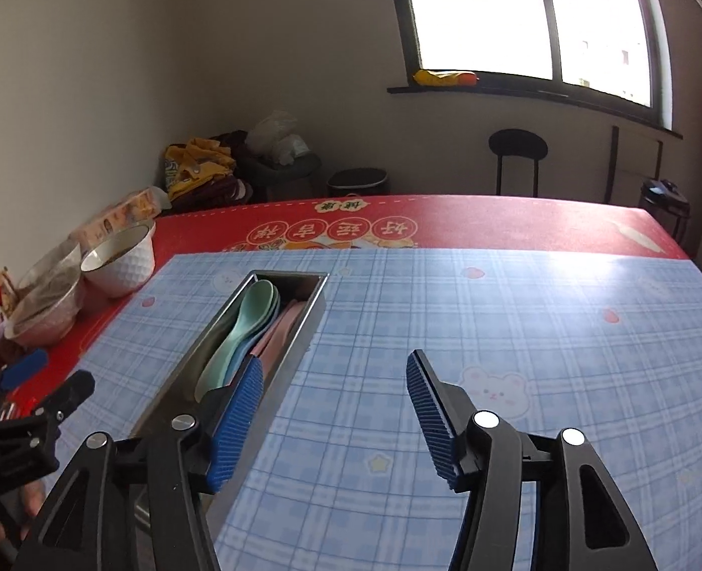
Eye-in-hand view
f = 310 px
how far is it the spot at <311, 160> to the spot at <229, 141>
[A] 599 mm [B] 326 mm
[B] 326 mm
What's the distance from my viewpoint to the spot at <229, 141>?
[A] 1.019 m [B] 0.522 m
[A] 1.019 m
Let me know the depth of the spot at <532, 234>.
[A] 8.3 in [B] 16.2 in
[B] 16.2 in
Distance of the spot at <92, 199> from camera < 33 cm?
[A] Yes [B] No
[B] No
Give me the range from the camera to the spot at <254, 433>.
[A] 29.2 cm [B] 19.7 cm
[B] 19.7 cm
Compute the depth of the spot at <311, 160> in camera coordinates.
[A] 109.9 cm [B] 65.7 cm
[A] 109.9 cm
